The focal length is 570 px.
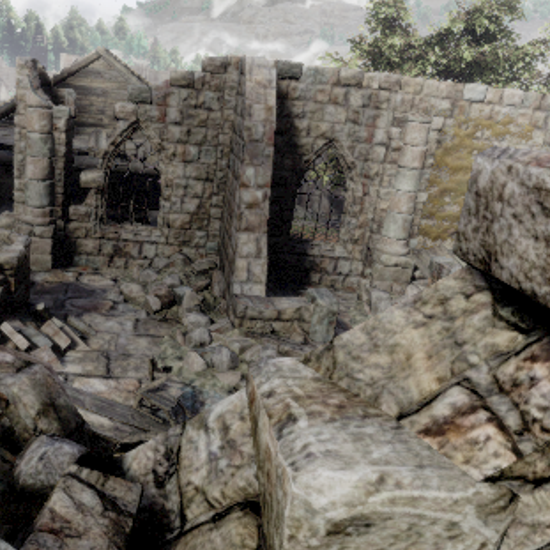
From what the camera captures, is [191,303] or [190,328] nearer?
[190,328]

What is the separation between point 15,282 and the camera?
10.1 meters

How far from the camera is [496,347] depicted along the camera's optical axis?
2.04 m

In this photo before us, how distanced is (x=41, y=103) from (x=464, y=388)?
13.9m

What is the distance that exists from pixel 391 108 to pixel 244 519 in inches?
602

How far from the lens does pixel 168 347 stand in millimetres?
11345

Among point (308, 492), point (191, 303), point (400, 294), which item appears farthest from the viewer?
point (400, 294)

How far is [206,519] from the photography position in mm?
1989

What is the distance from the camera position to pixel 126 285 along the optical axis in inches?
536

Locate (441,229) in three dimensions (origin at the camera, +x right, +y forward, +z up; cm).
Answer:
(466, 1731, 137)

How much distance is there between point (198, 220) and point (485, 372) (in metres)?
14.2

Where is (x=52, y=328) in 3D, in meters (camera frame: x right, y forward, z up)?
(-4.36, 10.51, -1.03)

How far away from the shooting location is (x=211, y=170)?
1541 cm

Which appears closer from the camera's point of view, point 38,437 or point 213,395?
point 38,437

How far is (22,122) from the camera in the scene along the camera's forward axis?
44.9 feet

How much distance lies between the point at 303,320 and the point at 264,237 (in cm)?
217

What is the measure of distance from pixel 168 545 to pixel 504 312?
1.43m

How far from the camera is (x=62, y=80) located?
21334mm

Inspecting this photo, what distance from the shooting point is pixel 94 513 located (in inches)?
68.2

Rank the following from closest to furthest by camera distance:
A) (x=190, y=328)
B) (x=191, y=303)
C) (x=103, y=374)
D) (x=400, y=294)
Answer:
1. (x=103, y=374)
2. (x=190, y=328)
3. (x=191, y=303)
4. (x=400, y=294)

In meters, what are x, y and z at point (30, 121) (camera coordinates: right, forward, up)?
(-6.22, 13.50, 3.93)

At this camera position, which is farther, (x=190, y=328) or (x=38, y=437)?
(x=190, y=328)

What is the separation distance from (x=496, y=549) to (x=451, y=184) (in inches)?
633
